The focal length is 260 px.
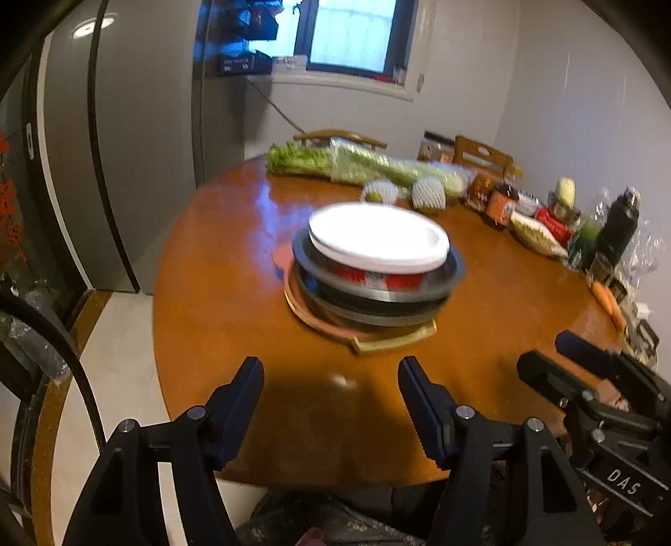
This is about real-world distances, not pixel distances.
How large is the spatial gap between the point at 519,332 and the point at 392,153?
1399mm

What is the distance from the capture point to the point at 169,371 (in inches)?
6.59

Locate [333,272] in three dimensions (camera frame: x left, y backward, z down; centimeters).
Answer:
(0.0, -17.0, -1.4)

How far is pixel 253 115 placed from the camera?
1.11 meters

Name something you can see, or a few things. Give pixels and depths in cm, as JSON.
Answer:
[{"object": "white plate", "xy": [378, 235], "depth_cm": 18.6}, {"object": "round wooden table", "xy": [218, 294], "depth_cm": 23.3}, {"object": "tan handled tray", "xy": [390, 342], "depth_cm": 19.2}, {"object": "red bowl", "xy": [378, 275], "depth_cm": 16.3}]

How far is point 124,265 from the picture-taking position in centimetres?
95.9

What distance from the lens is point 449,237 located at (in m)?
0.40

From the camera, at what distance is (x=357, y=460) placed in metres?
0.15

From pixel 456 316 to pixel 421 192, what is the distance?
0.25 m

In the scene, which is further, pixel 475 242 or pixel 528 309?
pixel 475 242

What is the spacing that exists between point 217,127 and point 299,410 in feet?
3.59

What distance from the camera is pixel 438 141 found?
1.790ft

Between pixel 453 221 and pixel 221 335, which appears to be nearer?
pixel 221 335

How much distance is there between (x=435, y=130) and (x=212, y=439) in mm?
1673

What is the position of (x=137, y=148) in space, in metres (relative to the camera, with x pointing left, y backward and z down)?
(0.691, -0.603, -0.514)

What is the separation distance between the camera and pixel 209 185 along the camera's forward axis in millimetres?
420

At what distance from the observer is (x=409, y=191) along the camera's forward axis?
0.46 meters

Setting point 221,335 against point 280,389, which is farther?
point 221,335
